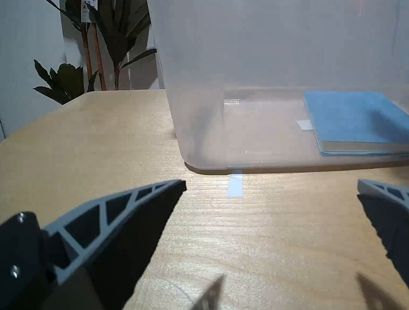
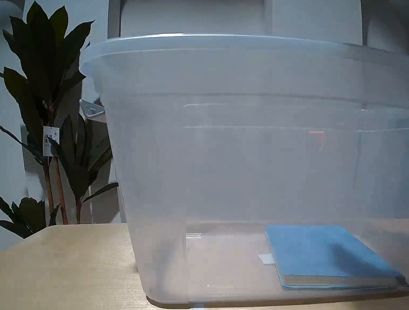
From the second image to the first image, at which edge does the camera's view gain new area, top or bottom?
Bottom.

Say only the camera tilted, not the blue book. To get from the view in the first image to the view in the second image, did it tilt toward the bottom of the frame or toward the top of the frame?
Toward the top of the frame.

